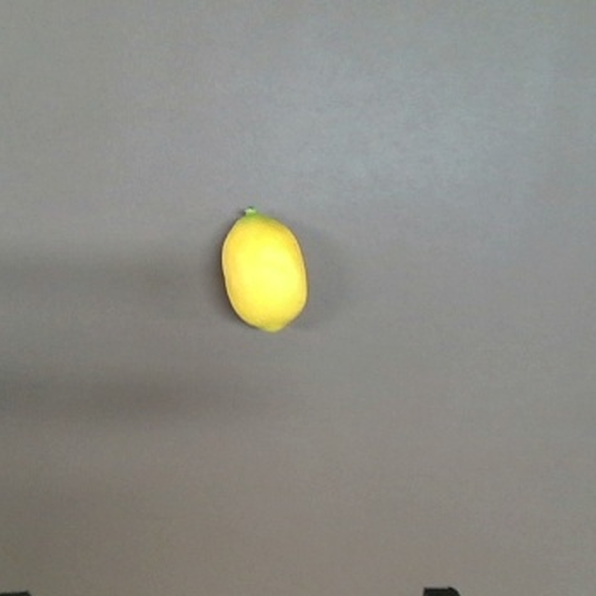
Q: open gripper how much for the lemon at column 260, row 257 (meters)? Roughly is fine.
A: Something like 0.06m.
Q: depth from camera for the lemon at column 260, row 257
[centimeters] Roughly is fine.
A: 47cm from the camera.
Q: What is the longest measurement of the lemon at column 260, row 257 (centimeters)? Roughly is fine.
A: It's about 9cm long.
